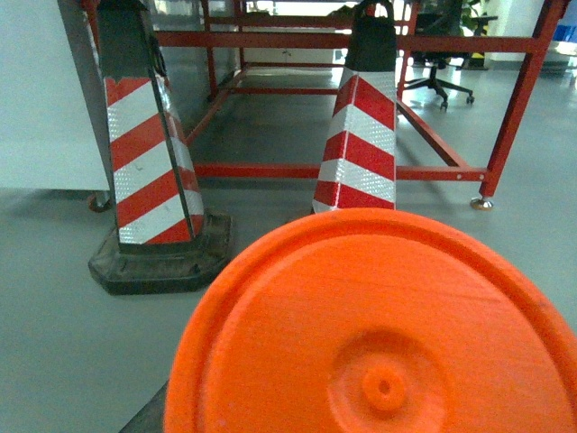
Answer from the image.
In this image, the depth of the point at (144, 290) is roughly 92.5 cm.
From the camera's viewpoint, the closer of the point at (355, 70) and the smooth orange moulded disc at (379, 335) is the smooth orange moulded disc at (379, 335).
Looking at the point at (499, 161) and the point at (412, 287), what sits nearer the lens is the point at (412, 287).
The direct distance between the smooth orange moulded disc at (379, 335) and the point at (355, 70) works out to 86.4 cm.
The direct distance between the point at (412, 287) and the point at (144, 290) works out to 95.2 cm.
